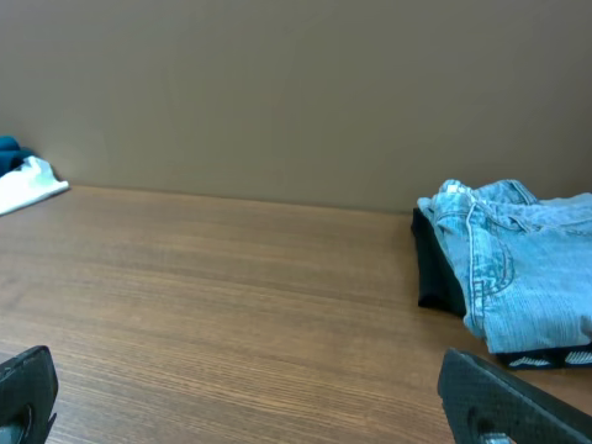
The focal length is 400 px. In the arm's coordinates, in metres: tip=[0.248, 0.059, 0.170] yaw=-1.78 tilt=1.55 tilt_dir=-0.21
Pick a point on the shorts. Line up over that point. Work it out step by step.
Shorts: pixel (556, 264)
Where the gripper would land: below the picture
Error right in the picture ≈ 0.261 m
Error up in the picture ≈ 0.226 m
Picture right, in the arm's axes = (cos(yaw), sin(yaw)) = (cos(-1.78), sin(-1.78)) = (-0.208, -0.978)
Picture up, in the arm's axes = (-sin(yaw), cos(yaw)) = (0.978, -0.208)
Move = error right × picture right + error up × picture up = 0.261 × (-0.208, -0.978) + 0.226 × (0.978, -0.208) = (0.167, -0.302) m
Target = tip + move = (0.248, 0.059) + (0.167, -0.302) = (0.415, -0.243) m
Length of the move = √(0.167² + (-0.302)²) = 0.345 m
Lined up to begin with (within 0.02 m)? 0.345 ≥ 0.02, so no
